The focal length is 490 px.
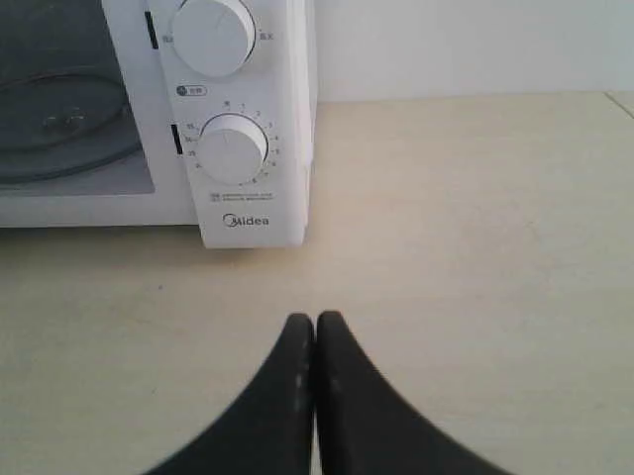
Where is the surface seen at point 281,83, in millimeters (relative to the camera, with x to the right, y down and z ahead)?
(-21, -83, 303)

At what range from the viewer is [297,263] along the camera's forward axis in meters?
0.391

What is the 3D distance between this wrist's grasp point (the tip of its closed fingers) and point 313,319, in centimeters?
19.6

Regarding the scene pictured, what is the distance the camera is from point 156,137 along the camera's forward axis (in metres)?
0.354

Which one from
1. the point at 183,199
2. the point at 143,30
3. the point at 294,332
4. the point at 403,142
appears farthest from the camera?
the point at 403,142

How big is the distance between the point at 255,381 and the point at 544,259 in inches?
13.73

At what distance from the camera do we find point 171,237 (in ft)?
1.401

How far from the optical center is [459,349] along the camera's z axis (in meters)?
0.314

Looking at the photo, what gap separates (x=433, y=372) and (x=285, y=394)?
0.243 metres

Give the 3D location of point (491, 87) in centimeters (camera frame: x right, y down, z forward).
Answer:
(22.9, -16.8, 63.8)

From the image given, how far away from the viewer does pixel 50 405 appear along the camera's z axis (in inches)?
11.66

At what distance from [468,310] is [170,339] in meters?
0.205

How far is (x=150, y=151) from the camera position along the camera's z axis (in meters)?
0.364

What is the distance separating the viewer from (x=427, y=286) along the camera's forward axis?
362 millimetres

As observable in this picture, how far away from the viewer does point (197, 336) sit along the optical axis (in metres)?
0.334

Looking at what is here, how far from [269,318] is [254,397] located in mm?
269

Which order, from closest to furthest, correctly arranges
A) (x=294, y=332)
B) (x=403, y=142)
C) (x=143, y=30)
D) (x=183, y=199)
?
(x=294, y=332), (x=143, y=30), (x=183, y=199), (x=403, y=142)

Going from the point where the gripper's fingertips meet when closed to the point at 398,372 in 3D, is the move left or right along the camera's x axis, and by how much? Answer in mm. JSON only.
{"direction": "right", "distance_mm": 52}

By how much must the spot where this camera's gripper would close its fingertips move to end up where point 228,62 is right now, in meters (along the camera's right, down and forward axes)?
(-0.050, -0.121, 0.163)

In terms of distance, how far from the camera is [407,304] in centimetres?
34.9

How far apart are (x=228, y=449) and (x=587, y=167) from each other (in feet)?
1.684

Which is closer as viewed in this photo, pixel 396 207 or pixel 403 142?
pixel 396 207

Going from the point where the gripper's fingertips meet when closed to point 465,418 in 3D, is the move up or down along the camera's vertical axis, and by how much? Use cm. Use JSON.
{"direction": "down", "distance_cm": 8.1}

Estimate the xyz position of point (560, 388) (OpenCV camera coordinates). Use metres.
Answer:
(0.143, 0.100, 0.288)

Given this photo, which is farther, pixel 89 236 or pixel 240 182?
pixel 89 236

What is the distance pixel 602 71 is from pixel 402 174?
32.8 centimetres

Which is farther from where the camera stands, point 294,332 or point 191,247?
point 191,247
